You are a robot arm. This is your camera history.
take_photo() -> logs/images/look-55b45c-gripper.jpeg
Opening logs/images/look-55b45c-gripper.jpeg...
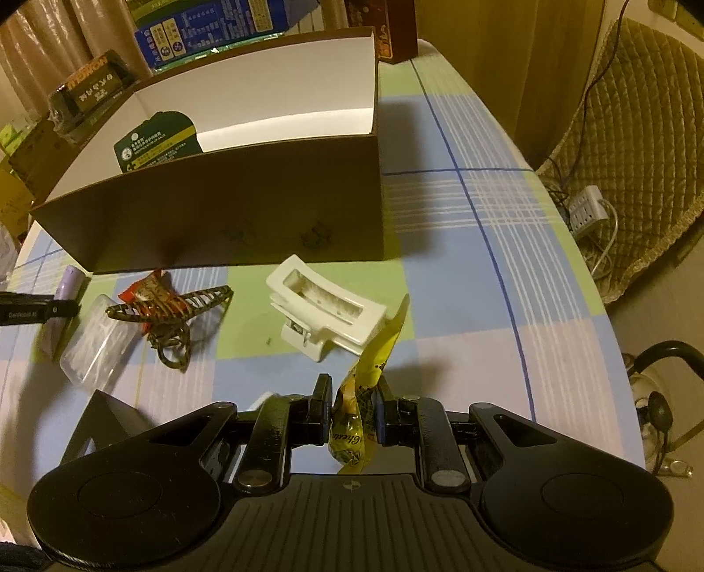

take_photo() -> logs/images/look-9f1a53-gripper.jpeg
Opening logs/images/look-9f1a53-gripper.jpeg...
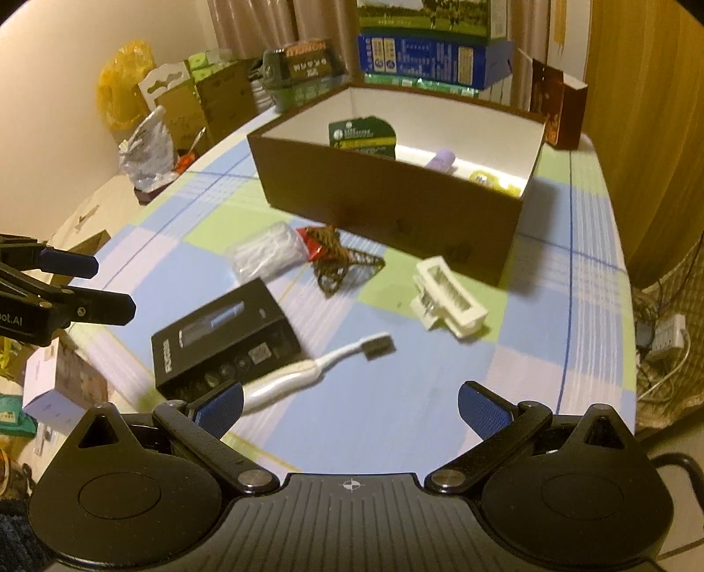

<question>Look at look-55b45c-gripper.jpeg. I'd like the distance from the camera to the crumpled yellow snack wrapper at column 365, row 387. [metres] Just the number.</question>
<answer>0.115</answer>
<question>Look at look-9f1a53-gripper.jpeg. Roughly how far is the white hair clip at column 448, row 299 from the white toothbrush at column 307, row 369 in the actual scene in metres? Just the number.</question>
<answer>0.140</answer>
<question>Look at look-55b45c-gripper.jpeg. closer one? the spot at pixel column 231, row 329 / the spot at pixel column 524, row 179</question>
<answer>spot at pixel column 231, row 329</answer>
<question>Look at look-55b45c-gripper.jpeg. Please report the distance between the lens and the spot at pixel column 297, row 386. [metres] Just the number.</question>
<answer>0.215</answer>
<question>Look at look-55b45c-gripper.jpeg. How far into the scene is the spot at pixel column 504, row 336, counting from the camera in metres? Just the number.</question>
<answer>0.215</answer>
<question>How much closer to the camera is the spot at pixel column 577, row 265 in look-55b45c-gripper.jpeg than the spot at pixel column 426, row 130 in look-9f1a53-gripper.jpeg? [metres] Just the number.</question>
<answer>0.243</answer>
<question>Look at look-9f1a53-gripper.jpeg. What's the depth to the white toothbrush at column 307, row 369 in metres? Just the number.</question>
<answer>0.277</answer>
